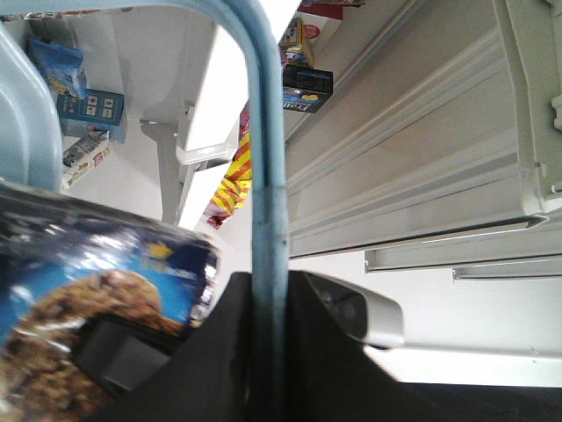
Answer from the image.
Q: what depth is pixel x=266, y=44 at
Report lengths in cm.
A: approximately 10.1 centimeters
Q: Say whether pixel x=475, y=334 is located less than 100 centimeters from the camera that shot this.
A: no
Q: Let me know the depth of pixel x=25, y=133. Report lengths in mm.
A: approximately 233 millimeters
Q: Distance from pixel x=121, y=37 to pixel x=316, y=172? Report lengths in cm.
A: approximately 47.3 centimeters
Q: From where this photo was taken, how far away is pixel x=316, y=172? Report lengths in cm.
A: approximately 96.1 centimeters
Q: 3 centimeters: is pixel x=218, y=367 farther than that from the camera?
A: yes
